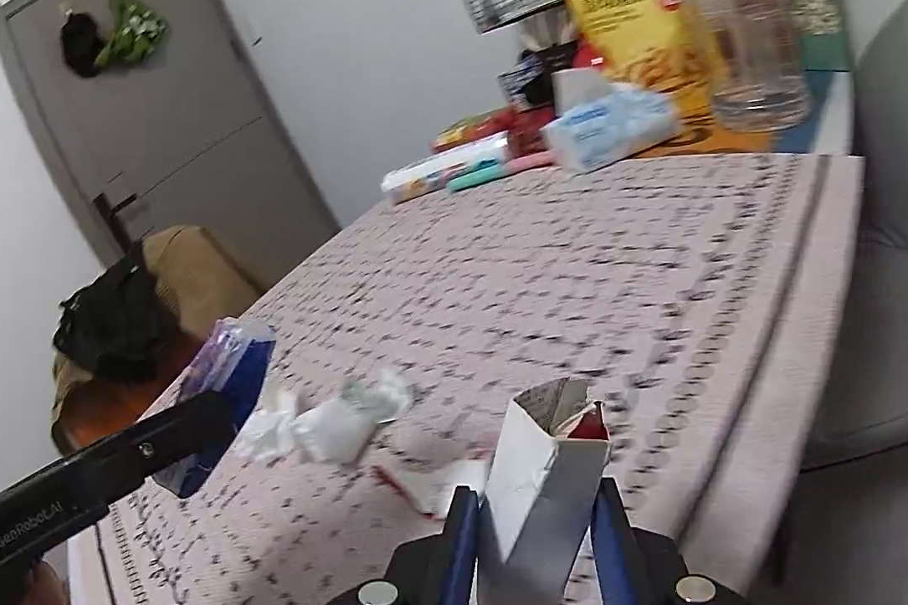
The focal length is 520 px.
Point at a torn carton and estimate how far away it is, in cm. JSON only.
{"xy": [544, 503], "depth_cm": 10.4}
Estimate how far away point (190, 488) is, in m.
0.16
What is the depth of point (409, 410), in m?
0.32
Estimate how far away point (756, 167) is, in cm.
41.6
